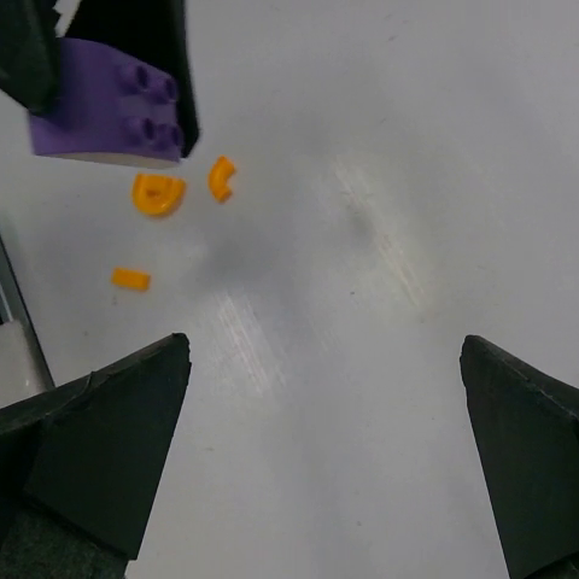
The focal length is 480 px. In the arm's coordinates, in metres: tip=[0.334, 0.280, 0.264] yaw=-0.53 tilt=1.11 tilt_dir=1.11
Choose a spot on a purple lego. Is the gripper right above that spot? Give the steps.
Purple lego: at (107, 113)
Going straight down, the gripper lands at: (381, 379)
Gap right in the picture ≈ -0.058 m
Gap up in the picture ≈ 0.066 m
Picture right, in the arm's axes = (cos(yaw), sin(yaw)) = (cos(-0.53), sin(-0.53)) = (0.863, -0.506)
Picture up, in the arm's axes = (-sin(yaw), cos(yaw)) = (0.506, 0.863)
Move = gap right × picture right + gap up × picture up = -0.058 × (0.863, -0.506) + 0.066 × (0.506, 0.863) = (-0.017, 0.086) m
Target = tip + move = (0.334, 0.280) + (-0.017, 0.086) = (0.317, 0.366) m
Distance to move = √((-0.017)² + 0.086²) = 0.088 m
Lined up (within 0.02 m)? 0.088 ≥ 0.02, so no
